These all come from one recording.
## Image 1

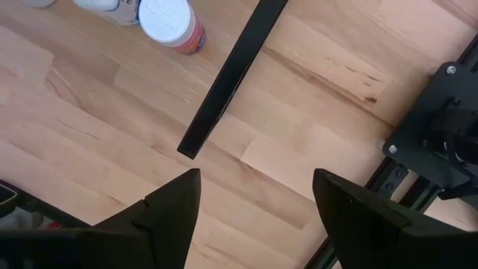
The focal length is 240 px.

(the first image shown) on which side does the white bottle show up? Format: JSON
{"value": "left"}
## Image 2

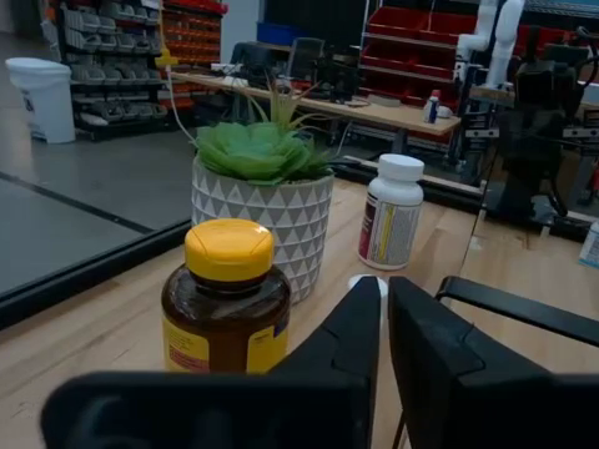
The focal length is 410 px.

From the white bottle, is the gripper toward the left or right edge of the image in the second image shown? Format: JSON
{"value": "left"}
